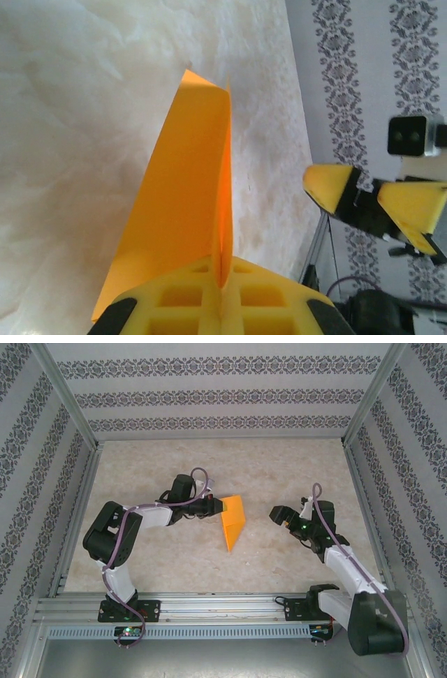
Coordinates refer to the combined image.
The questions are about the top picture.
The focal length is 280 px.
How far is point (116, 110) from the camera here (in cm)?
17.2

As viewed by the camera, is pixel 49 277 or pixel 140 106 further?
pixel 140 106

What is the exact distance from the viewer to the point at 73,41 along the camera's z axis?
15.1 centimetres

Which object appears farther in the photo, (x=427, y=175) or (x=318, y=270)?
(x=318, y=270)

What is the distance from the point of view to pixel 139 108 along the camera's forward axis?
18.9cm

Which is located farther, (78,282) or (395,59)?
(395,59)

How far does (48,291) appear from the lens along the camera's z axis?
5.14 inches

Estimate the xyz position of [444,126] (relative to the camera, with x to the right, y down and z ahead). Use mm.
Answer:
(208, -40, 250)

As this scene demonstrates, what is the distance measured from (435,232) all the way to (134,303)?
0.678 ft

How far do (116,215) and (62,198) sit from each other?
0.035m

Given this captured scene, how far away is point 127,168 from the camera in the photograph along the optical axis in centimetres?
17.7

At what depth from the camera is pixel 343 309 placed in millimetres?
431

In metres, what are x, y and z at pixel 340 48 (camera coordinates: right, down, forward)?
(0.251, -0.251, 0.562)

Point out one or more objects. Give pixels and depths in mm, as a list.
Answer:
- doubled paper (178,210): 117 mm

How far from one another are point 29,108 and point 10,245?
2.50 inches

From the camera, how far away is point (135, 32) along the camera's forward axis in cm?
19.1

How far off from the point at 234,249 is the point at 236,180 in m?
0.073

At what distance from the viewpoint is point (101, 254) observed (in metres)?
0.156
